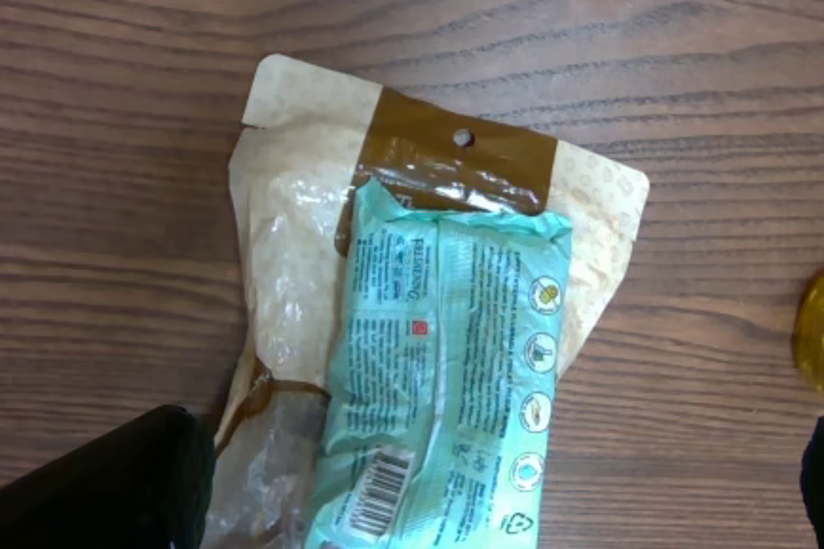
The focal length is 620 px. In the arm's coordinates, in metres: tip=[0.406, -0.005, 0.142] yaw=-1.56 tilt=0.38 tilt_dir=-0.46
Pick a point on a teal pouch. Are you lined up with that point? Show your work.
Teal pouch: at (452, 293)
Spot straight below the gripper: (437, 290)
Offset right in the picture ≈ 0.004 m
Offset up in the picture ≈ -0.001 m
Picture right, in the arm's axes = (cos(yaw), sin(yaw)) = (cos(-1.56), sin(-1.56)) = (0.011, -1.000)
Picture up, in the arm's axes = (-sin(yaw), cos(yaw)) = (1.000, 0.011)
Move = offset right · picture right + offset up · picture up = 0.004 · (0.011, -1.000) + (-0.001) · (1.000, 0.011) = (-0.001, -0.004) m
Target = tip + move = (0.406, -0.005) + (-0.001, -0.004) = (0.405, -0.009) m
Length of the move = √((-0.001)² + (-0.004)²) = 0.004 m
Lined up (within 0.02 m)? 0.004 < 0.02, so yes
